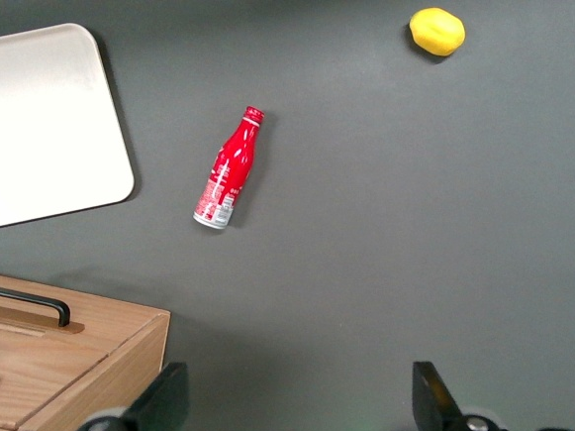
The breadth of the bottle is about 4.9 cm.
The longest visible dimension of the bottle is 18.4 cm.
